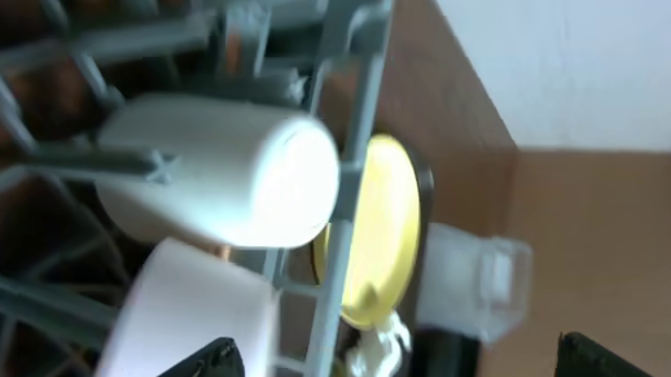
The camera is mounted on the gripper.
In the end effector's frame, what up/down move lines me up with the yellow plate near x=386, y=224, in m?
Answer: Move 0.150 meters down.
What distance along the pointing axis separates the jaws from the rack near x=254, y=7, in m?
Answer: 0.213 meters ahead.
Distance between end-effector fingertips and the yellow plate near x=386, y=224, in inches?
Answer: Around 14.7 inches, I'd say.
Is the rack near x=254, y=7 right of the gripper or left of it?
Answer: I'd say left.
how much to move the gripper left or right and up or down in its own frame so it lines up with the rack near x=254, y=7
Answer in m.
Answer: Go 0.085 meters left and 0.070 meters up.
